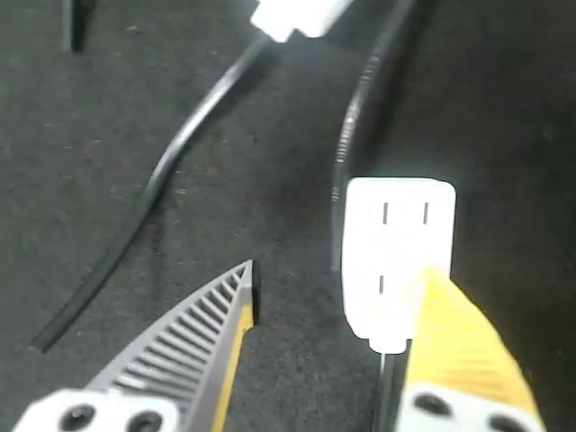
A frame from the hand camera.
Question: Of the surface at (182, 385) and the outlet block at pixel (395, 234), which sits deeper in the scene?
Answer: The outlet block at pixel (395, 234) is deeper.

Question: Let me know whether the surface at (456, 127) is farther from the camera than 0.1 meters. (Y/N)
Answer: Y

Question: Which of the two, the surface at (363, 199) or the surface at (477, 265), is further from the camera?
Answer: The surface at (477, 265) is the more distant one.

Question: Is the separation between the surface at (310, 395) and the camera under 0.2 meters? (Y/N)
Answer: Y

